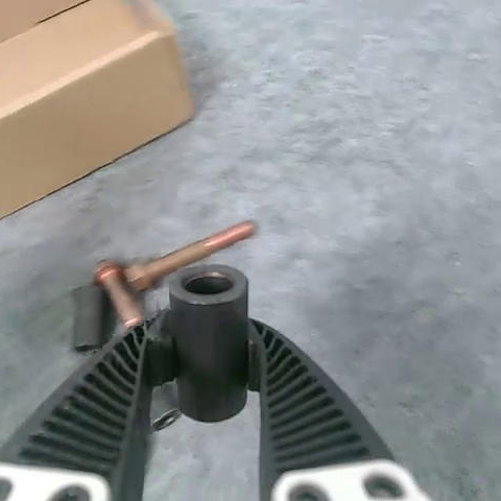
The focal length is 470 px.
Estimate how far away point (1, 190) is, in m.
0.29
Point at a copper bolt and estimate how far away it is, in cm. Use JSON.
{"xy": [140, 276], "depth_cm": 25.4}
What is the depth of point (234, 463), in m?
0.22
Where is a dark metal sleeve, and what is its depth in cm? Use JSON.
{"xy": [208, 317], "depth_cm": 11.1}
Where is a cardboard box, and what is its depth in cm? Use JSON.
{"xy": [64, 98], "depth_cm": 25.8}
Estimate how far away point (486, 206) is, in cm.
25.4
